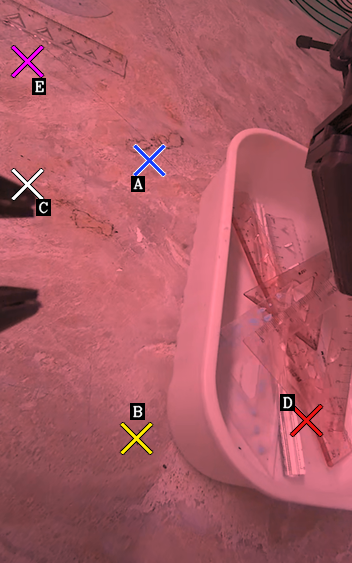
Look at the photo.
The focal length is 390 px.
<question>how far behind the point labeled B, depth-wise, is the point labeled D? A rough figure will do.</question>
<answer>~4 centimetres.</answer>
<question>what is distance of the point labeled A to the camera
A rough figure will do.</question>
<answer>~30 centimetres.</answer>
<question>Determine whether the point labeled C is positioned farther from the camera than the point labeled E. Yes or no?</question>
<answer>No.</answer>
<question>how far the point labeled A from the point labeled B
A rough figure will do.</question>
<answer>~19 centimetres.</answer>
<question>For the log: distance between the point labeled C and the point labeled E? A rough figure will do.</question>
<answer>~11 centimetres.</answer>
